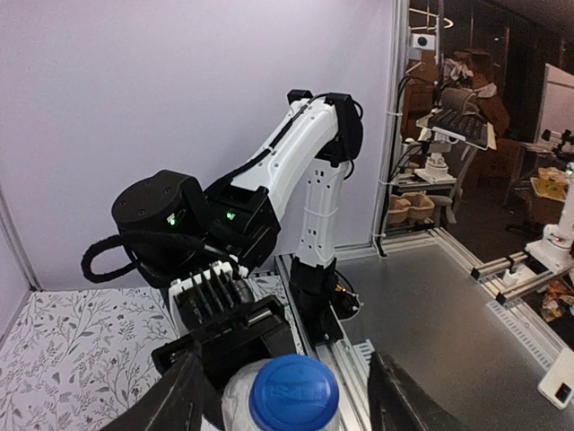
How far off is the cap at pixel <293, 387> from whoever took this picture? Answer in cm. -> 9cm.
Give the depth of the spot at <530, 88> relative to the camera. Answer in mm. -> 2841mm.
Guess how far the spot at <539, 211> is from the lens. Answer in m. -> 1.55m.
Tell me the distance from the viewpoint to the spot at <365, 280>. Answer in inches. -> 29in.
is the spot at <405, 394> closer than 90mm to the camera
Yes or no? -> Yes.
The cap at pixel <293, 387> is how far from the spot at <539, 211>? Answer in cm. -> 225cm.
